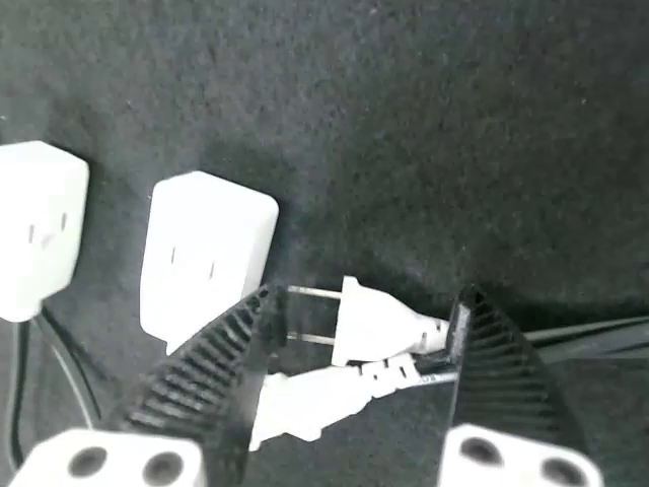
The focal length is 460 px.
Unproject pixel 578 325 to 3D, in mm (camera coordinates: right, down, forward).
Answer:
(69, 23, 123)

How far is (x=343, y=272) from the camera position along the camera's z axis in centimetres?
13.7

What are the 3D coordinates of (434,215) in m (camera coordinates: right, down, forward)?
(0.031, -0.006, 0.124)

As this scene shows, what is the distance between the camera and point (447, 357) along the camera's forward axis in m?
0.13

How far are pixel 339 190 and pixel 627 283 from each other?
0.08m

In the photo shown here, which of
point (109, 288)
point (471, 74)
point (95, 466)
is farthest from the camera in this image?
point (109, 288)

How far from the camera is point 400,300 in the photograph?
135 mm

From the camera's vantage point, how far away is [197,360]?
98 mm

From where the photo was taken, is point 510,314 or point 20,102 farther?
point 20,102

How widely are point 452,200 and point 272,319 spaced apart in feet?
0.19

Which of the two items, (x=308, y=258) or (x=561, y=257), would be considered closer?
(x=561, y=257)

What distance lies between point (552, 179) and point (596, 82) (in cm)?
2.3

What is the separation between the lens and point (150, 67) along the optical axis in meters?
0.13

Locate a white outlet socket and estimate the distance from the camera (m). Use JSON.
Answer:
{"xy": [209, 253], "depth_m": 0.125}

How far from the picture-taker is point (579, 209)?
4.48 inches

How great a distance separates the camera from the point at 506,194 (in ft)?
0.39

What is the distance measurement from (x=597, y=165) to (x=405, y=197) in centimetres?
4.6

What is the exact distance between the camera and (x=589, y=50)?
0.10m
